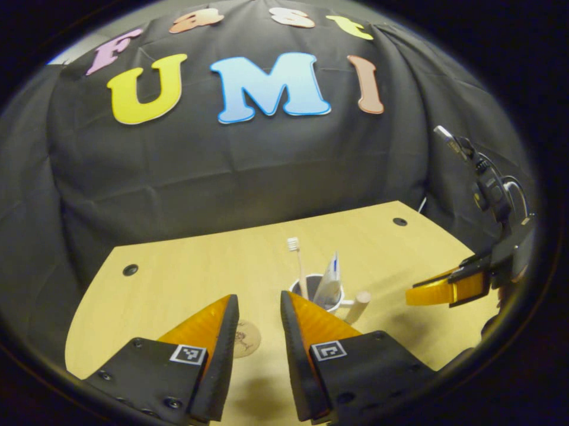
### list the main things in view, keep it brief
desk, cup, toothbrush, tube, coaster, grippers, dark cloth, colorful letters

### How far does the light wooden desk located at <182, 284> lie from the point of view of this shot?
The light wooden desk located at <182, 284> sits about 396 millimetres away.

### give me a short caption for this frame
Gripper facing a cup on a desk

### If I'm looking through this camera, how far away is the small round coaster located at <246, 338>?
274 millimetres.

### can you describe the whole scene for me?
A wrist-view fisheye shot shows two black and orange gripper fingers over a light wooden desk. On the desk is a cup holding a toothbrush and a tube, with a round coaster nearby and another gripper arm on the right. Behind it hangs a dark cloth with colorful letters on it.

### Estimate the distance between the camera and the surface at <267, 303>.
370 millimetres.

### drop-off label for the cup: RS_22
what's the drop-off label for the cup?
RS_22

### Camera distance of the surface at <285, 283>?
About 425 millimetres from the camera.

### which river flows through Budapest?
the Danube

